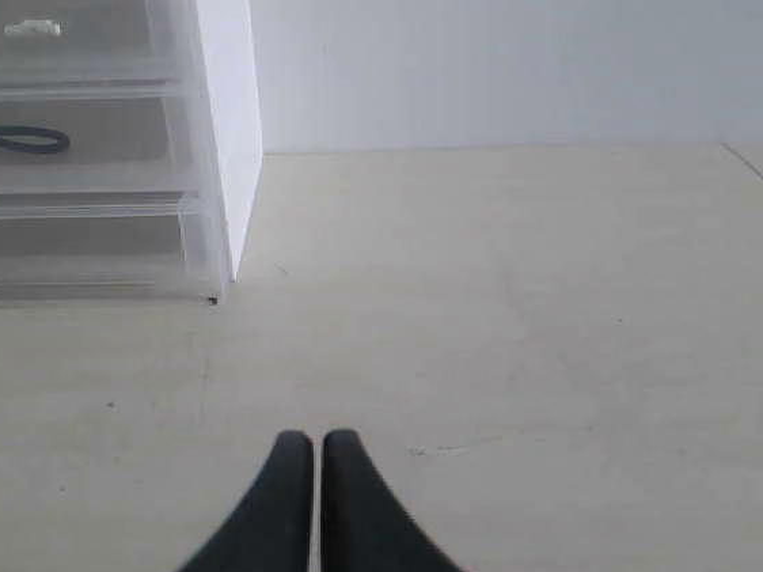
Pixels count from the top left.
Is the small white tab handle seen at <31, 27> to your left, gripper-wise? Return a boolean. True
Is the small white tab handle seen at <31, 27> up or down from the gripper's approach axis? Up.
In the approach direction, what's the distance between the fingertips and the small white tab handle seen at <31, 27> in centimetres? Around 30.0 centimeters.
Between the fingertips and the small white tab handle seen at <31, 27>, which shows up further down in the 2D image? The fingertips.
